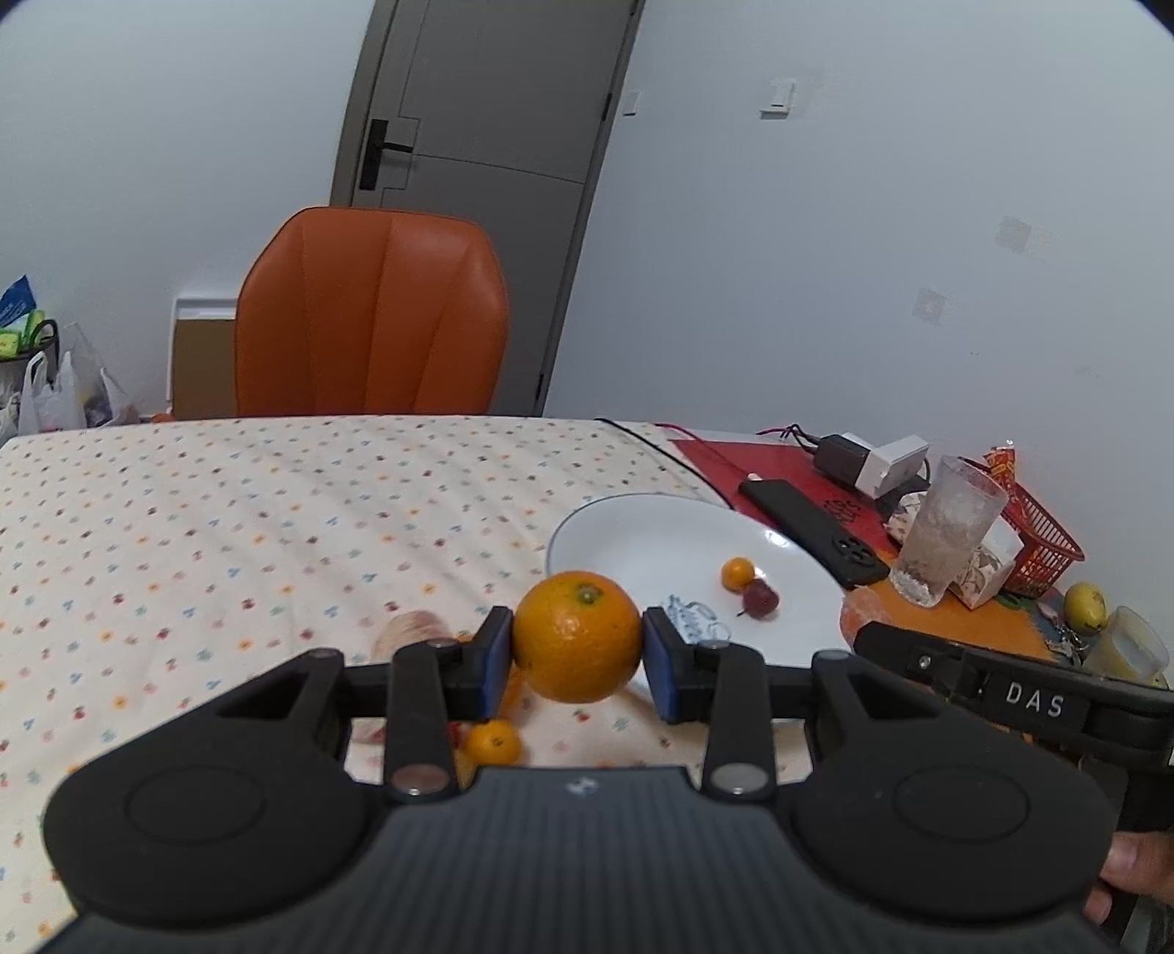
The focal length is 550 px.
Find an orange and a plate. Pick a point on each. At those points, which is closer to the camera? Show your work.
Orange: at (577, 627), depth ≈ 13.6 cm
Plate: at (666, 548), depth ≈ 39.2 cm
Depths: 13.6 < 39.2
Closer to the camera: orange
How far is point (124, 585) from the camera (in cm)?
24.2
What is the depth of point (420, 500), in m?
0.401
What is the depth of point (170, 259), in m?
1.271
